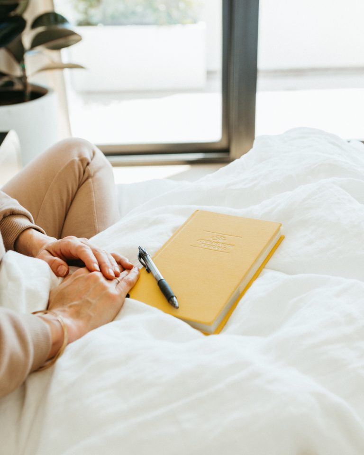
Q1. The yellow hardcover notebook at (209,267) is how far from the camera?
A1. about 44.5 inches

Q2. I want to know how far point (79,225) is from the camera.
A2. about 60.8 inches

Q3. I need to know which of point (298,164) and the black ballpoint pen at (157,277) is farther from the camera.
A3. point (298,164)

